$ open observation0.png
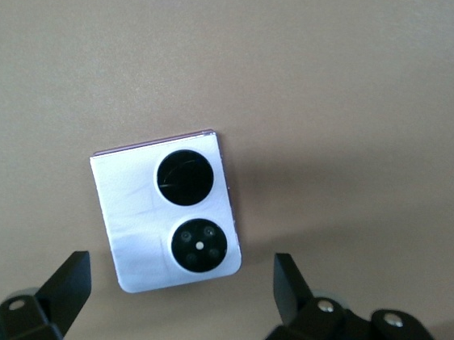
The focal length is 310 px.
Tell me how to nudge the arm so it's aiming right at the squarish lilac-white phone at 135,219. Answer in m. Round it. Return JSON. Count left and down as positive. {"left_m": 0.03, "down_m": -0.02}
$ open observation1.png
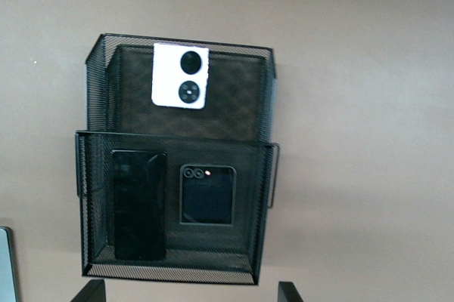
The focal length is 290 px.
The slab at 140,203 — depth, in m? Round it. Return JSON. {"value_m": 0.39}
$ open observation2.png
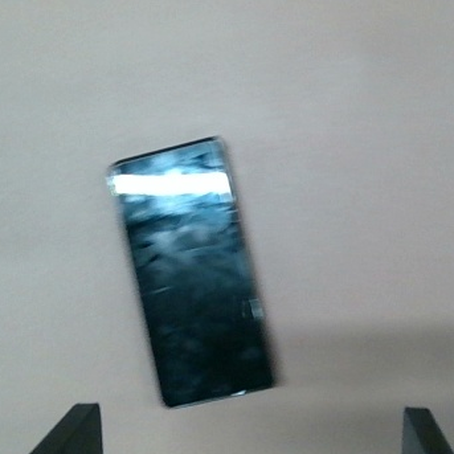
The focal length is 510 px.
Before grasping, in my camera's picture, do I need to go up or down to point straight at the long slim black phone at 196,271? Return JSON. {"value": "up"}
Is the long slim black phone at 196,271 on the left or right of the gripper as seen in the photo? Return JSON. {"value": "left"}
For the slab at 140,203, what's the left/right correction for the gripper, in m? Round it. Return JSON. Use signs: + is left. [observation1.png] {"left_m": 0.09}
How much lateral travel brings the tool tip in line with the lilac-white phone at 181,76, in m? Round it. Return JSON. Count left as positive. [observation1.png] {"left_m": 0.03}
